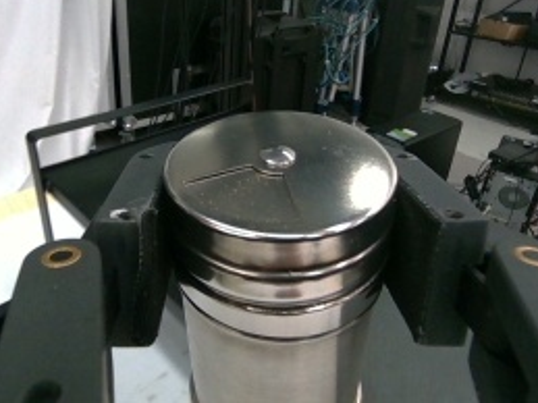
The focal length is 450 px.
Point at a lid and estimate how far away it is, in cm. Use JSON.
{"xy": [279, 175], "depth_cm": 8.2}
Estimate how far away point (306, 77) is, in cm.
214.2
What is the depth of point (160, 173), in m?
0.09
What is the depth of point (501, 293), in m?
0.06
